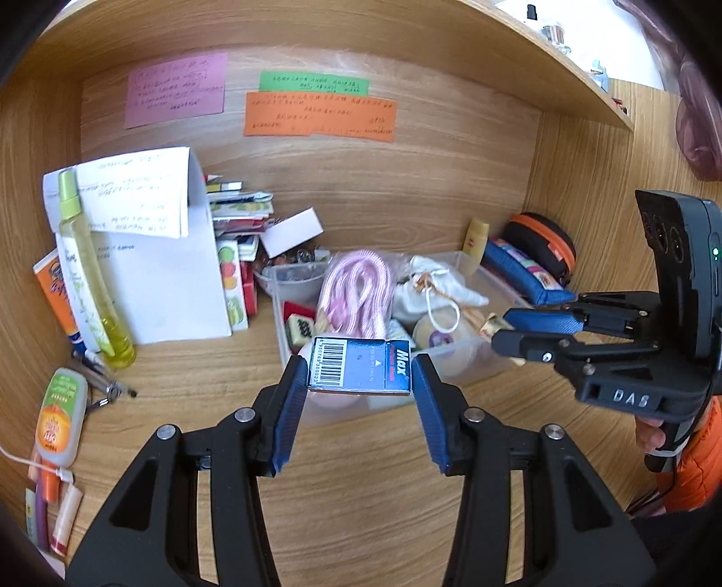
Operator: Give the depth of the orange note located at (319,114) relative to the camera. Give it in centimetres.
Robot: Roughly 31.3 cm.
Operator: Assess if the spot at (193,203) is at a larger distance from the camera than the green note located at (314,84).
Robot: No.
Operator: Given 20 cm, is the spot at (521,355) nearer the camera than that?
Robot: Yes.
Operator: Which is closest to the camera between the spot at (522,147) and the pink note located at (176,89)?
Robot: The nearer one is the pink note located at (176,89).
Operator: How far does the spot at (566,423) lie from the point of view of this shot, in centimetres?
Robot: Maybe 21.9 cm.
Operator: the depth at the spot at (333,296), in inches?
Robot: I'd estimate 11.2 in.
